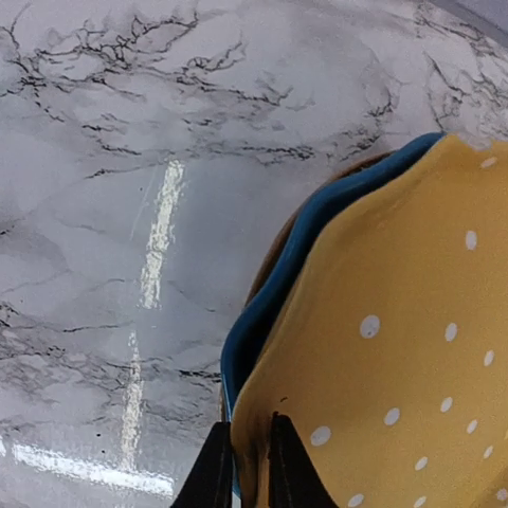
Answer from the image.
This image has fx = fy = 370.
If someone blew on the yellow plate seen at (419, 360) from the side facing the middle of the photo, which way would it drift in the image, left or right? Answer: right
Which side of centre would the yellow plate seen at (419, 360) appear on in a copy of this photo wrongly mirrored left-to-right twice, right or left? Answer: right
